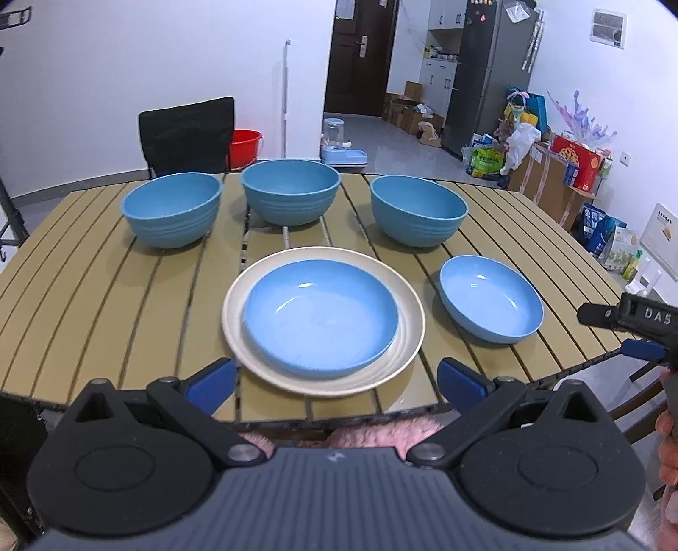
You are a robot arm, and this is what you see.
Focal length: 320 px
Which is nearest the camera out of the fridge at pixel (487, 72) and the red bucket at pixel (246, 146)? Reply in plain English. The red bucket is closer to the camera.
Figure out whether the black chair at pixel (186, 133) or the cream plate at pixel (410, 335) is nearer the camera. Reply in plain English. The cream plate is closer.
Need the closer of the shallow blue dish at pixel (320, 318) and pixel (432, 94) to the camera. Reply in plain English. The closer one is the shallow blue dish at pixel (320, 318).
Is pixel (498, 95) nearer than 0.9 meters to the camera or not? No
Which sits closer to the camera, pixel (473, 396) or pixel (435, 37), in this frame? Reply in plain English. Pixel (473, 396) is closer.
